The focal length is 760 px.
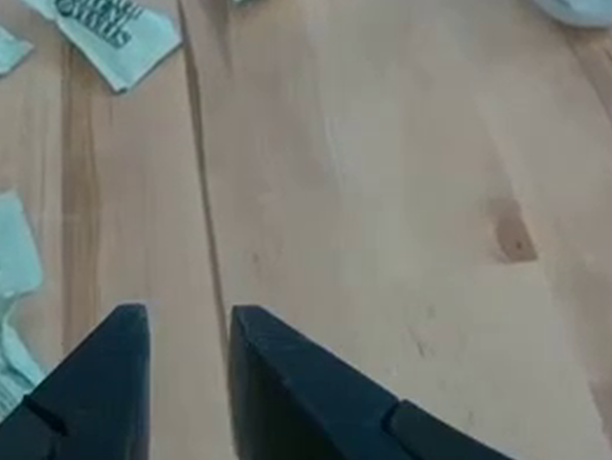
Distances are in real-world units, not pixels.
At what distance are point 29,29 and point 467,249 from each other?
16.9 cm

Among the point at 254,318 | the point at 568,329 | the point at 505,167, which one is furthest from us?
the point at 505,167

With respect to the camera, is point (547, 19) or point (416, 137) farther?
point (547, 19)

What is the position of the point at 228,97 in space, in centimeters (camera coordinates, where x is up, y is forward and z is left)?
(4.4, 25.2, 2.6)

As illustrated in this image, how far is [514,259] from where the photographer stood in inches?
8.78

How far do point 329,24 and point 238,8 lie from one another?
3.3 centimetres

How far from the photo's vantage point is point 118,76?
0.827 ft

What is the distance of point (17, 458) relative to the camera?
6.1 cm

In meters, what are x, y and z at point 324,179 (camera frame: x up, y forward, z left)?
(0.015, 0.235, -0.005)

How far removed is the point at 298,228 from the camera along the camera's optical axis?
226mm

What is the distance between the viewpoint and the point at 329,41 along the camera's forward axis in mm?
264

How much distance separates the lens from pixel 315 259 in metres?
0.221

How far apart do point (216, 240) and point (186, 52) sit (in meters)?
0.076

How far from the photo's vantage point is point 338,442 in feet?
0.237

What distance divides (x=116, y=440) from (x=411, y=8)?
0.233 metres

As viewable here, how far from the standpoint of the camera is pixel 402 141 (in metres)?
0.243

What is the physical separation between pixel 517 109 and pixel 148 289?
124 millimetres

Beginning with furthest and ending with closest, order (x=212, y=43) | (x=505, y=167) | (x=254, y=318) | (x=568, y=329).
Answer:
(x=212, y=43)
(x=505, y=167)
(x=568, y=329)
(x=254, y=318)

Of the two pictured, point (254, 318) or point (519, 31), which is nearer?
point (254, 318)

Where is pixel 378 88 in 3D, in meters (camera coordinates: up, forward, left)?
(0.045, 0.254, -0.022)

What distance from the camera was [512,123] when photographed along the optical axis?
0.247 m

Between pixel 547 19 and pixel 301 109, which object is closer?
pixel 301 109

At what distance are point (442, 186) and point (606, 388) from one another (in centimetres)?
6.7
